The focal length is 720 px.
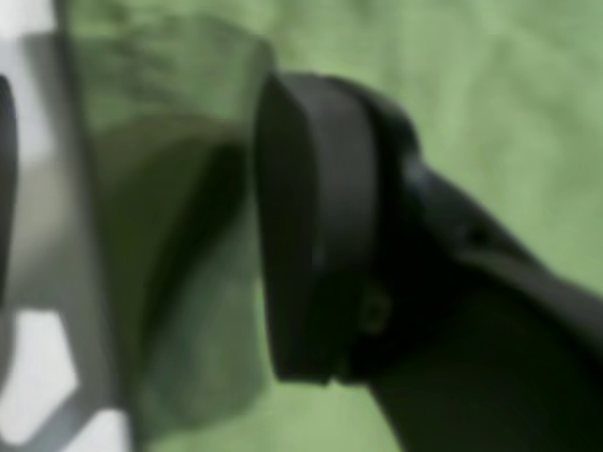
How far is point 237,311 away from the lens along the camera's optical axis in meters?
0.144

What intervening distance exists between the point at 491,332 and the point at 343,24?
0.280 ft

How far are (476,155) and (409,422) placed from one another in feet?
0.276

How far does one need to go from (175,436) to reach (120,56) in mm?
78

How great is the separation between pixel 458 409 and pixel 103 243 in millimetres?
75

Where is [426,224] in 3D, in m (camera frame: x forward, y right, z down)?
(0.084, 0.013, 0.000)

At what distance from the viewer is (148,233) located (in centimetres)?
13.5

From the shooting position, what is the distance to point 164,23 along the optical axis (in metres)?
0.129

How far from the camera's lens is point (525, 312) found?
2.86 inches

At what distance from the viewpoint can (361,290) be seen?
0.289 feet

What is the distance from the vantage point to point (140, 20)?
12.8 cm

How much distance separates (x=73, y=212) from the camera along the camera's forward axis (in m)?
0.130

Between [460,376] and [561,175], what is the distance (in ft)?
0.337

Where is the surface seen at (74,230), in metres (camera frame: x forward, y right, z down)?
(0.131, -0.043, 0.001)

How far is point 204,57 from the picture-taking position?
0.133m

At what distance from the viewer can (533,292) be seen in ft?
0.240

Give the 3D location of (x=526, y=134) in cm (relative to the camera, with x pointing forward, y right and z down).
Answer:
(16.7, 4.7, -2.0)
